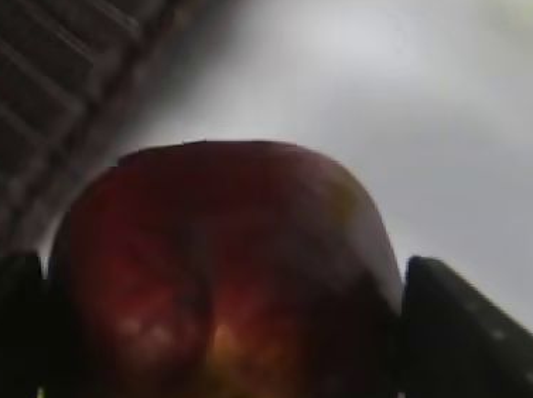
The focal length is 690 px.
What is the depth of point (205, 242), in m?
0.099
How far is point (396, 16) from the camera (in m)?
0.293
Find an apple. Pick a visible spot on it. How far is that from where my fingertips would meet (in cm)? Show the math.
Where the fingertips would meet: at (219, 303), depth ≈ 12.0 cm
Apple: at (226, 278), depth ≈ 9.7 cm
Forward = object depth - fingertip depth = 9.7 - 12.0 = -2.3 cm
Right of the fingertips ≈ 0.1 cm
Down from the fingertips ≈ -1.0 cm
Straight-line distance = sqrt(forward^2 + right^2 + down^2) = sqrt((-2.3)^2 + 0.1^2 + (-1.0)^2) = 2.5 cm
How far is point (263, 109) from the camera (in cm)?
30.2
